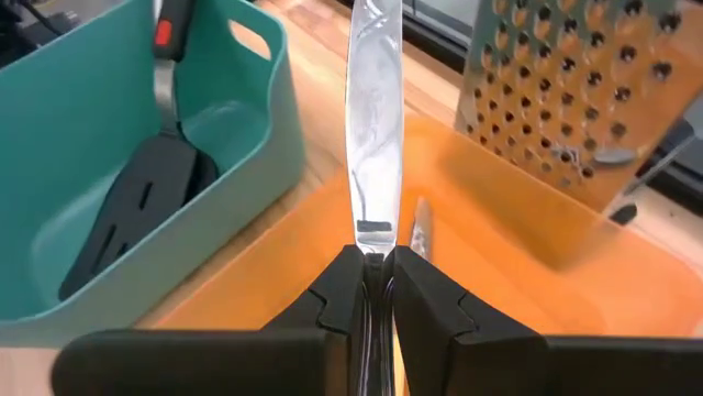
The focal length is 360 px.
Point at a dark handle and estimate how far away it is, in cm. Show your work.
Location: (174, 50)
Edges: (157, 25), (187, 32)
Apparent span = sqrt((187 - 157)^2 + (32 - 25)^2) = 31 px
Physical span: about 2.3 cm
Depth = focal length * physical span / apparent span = 360 * 2.3 / 31 = 26.7 cm
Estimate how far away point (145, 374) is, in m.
0.035
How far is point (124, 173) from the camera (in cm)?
31.2
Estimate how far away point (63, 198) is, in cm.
31.9
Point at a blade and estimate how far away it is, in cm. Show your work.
Location: (375, 66)
Edges: (346, 127), (402, 127)
Apparent span = 402 - 346 = 56 px
Physical span: about 1.8 cm
Depth = focal length * physical span / apparent span = 360 * 1.8 / 56 = 11.6 cm
